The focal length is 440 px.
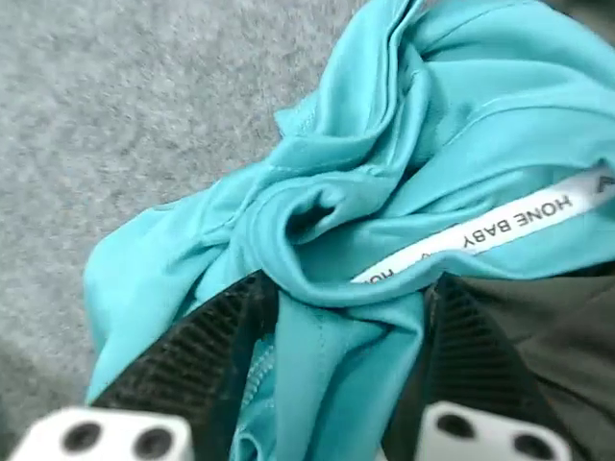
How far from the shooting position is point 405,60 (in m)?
0.150

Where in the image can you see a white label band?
(481, 235)

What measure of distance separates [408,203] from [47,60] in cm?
16.9

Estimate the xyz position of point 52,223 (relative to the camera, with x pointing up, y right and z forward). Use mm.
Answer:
(1, -111, 194)

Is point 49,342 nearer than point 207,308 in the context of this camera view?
No

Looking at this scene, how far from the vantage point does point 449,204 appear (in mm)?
141

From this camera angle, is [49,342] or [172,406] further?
[49,342]

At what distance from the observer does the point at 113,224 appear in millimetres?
193

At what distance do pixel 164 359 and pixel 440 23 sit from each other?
0.136 meters

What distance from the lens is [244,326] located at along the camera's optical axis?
111 mm

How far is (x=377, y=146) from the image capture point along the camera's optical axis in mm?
147

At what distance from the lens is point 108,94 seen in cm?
19.3

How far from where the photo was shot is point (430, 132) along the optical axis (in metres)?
0.150

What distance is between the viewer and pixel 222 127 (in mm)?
192

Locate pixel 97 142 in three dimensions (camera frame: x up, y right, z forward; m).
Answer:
(0.036, -0.089, 0.191)

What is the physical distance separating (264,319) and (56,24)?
16.7 centimetres

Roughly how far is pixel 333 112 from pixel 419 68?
0.033m

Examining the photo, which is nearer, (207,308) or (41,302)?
(207,308)
